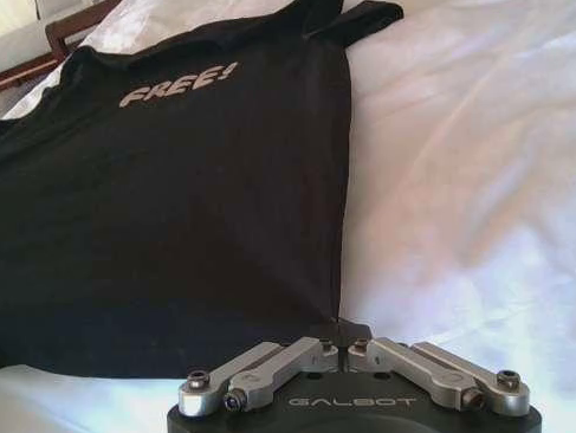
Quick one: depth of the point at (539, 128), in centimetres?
The depth is 30.4 cm.
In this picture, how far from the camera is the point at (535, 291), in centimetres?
It's roughly 23.0 cm from the lens.
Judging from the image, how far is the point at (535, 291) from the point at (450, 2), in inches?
Estimated: 14.9 in.
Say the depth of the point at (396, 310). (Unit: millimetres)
255 mm, roughly.
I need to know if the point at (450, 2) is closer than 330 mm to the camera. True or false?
False.
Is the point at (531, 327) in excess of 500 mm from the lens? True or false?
False.
